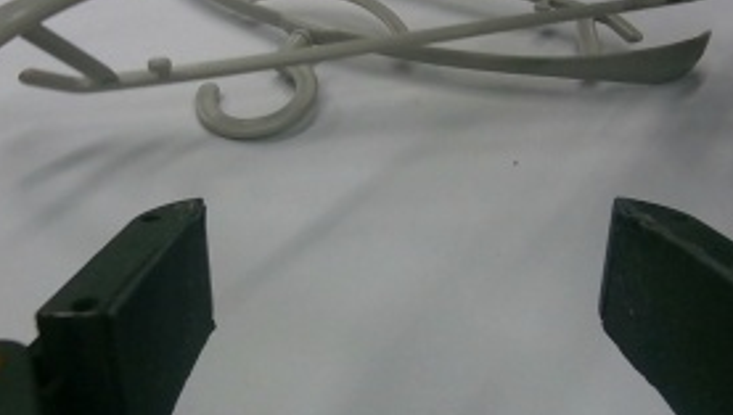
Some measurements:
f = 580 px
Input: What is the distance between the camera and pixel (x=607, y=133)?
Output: 30.4cm.
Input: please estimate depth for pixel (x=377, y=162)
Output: 28.0cm.
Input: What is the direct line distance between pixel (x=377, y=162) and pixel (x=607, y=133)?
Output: 12.6cm.
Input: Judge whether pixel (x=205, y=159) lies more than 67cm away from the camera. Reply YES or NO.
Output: NO.
